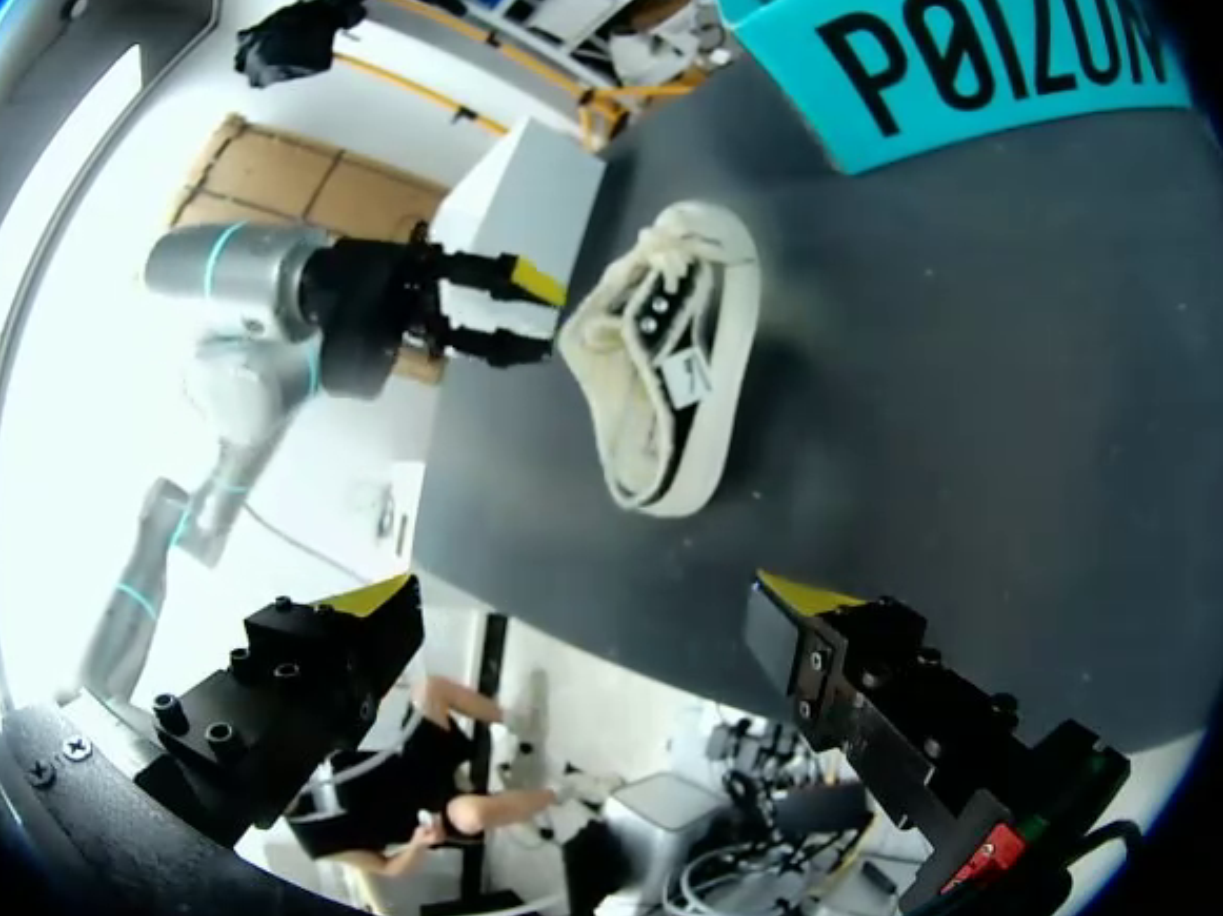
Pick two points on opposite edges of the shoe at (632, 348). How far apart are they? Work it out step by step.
Real size ≈ 13.9 cm
Edge pixels: (560, 332), (744, 374)
Apparent size = √((744 − 560)² + (374 − 332)²) = 189 px
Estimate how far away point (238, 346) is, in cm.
27.1
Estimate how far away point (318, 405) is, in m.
1.414
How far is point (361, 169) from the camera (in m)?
1.421
